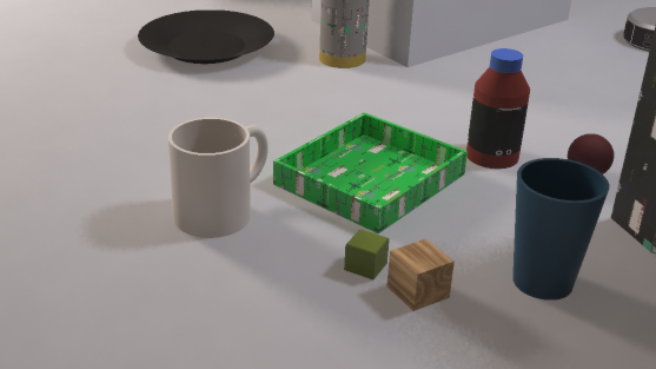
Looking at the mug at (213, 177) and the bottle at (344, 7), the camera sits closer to the mug.
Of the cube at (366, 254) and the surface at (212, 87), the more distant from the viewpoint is the surface at (212, 87).
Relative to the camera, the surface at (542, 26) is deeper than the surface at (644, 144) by 48 cm.
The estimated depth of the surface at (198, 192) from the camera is 75 cm.
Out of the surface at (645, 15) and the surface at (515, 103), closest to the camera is the surface at (515, 103).
